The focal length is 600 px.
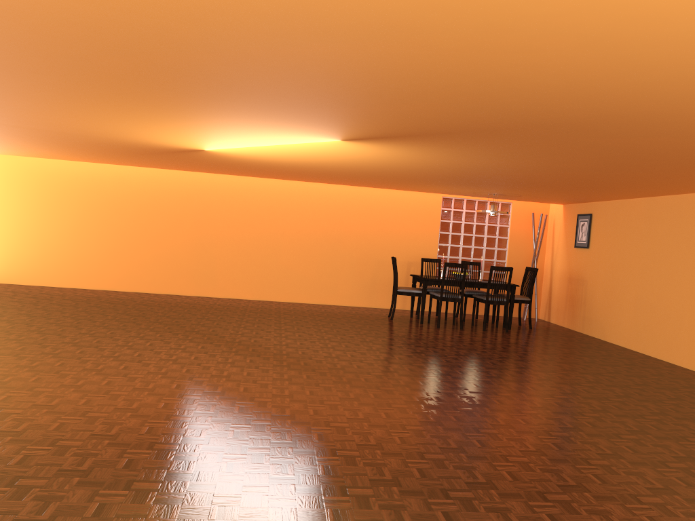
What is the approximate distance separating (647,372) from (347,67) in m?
4.48

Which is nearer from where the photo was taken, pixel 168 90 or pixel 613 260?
pixel 168 90

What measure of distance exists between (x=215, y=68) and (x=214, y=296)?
6214 millimetres

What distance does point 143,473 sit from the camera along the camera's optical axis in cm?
244

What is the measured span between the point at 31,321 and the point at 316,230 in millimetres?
4091

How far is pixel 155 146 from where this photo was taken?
565 centimetres

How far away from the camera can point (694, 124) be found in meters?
2.99

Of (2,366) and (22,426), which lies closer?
(22,426)

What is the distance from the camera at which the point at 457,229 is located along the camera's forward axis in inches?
352

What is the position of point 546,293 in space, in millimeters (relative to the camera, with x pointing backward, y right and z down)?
(-8970, 2969, 491)

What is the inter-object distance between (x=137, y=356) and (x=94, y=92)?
2.01m

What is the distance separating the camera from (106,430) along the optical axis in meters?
2.90

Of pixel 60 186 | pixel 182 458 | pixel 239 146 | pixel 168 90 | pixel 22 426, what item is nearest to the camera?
pixel 182 458

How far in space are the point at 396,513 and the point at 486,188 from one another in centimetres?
545

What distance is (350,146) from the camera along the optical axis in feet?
15.2

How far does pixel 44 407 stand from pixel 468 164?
365cm

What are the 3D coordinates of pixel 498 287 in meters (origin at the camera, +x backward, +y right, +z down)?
(-7.36, 1.85, 0.33)

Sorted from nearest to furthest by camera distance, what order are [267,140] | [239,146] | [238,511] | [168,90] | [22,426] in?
[238,511] → [22,426] → [168,90] → [267,140] → [239,146]

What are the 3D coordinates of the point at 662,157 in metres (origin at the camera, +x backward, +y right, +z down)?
(-4.01, 2.10, -0.69)

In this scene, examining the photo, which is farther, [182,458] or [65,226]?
[65,226]

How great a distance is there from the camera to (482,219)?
8982 millimetres

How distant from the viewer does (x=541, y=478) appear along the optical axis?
107 inches

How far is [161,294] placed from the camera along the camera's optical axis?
8.47 metres
